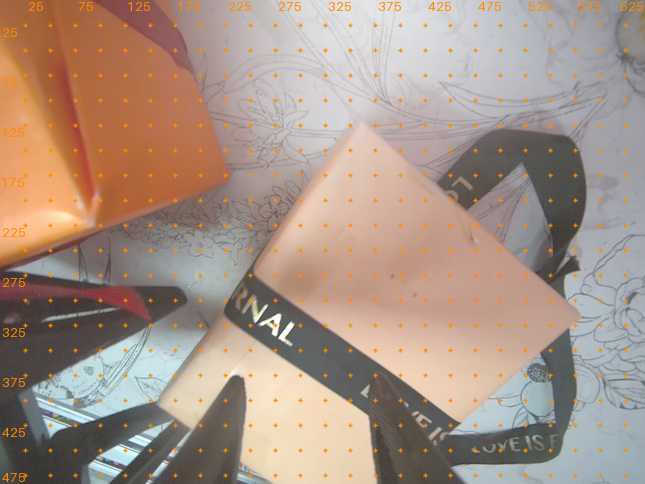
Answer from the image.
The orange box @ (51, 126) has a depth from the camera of 6.2 cm.
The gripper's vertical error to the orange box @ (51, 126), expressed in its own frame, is 8.1 cm up.
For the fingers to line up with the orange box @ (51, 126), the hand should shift 5.9 cm to the left.
